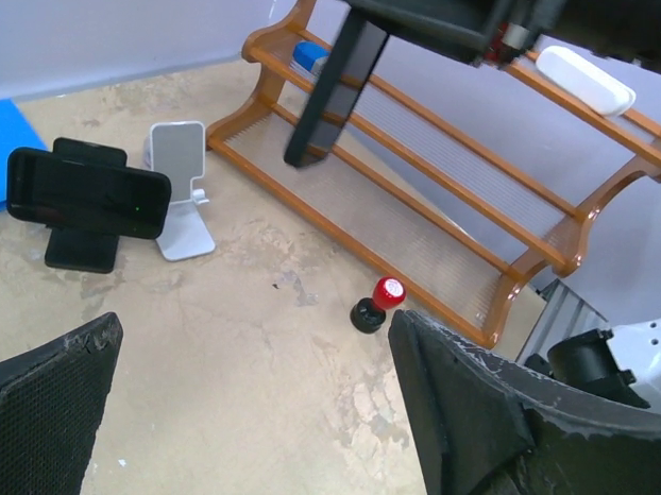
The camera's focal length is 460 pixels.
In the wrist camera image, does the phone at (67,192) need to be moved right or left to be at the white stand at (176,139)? Right
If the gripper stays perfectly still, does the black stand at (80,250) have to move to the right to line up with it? Yes
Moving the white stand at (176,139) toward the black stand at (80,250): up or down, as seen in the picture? Down
